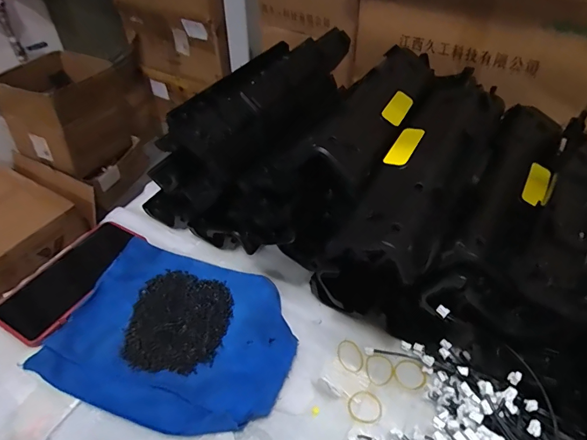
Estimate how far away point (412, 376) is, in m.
0.405
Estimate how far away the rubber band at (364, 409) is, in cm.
38.3
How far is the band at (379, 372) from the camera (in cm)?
41.0
